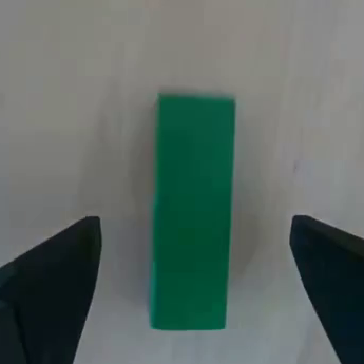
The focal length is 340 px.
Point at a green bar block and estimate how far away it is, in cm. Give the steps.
Location: (192, 212)
Edges: (187, 329), (196, 95)
Span in pixels = sqrt((196 - 187)^2 + (329 - 95)^2) = 234 px
Real span ≈ 7.8 cm
Depth = focal length * real span / span in pixels = 340 * 7.8 / 234 = 11.3 cm
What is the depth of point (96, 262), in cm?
11.0
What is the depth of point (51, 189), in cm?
11.8
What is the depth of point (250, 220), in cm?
12.6
